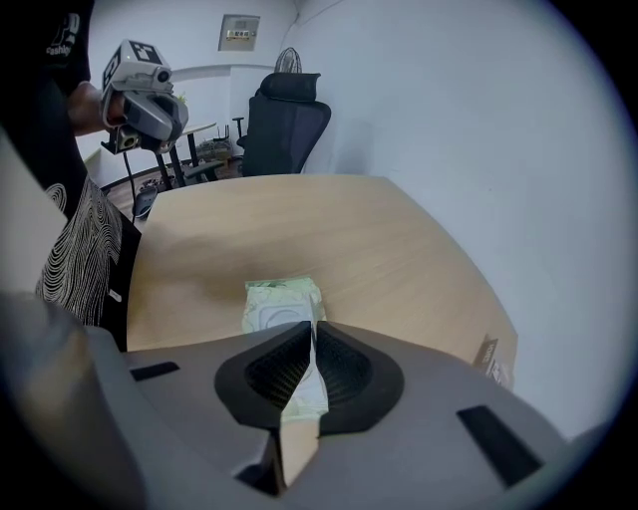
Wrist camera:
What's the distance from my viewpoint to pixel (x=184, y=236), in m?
0.27
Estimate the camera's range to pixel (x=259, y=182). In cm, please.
44
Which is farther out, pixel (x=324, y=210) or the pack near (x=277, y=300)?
pixel (x=324, y=210)
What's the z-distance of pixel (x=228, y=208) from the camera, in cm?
34
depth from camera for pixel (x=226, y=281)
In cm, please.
24
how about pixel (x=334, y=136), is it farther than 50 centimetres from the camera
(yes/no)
yes
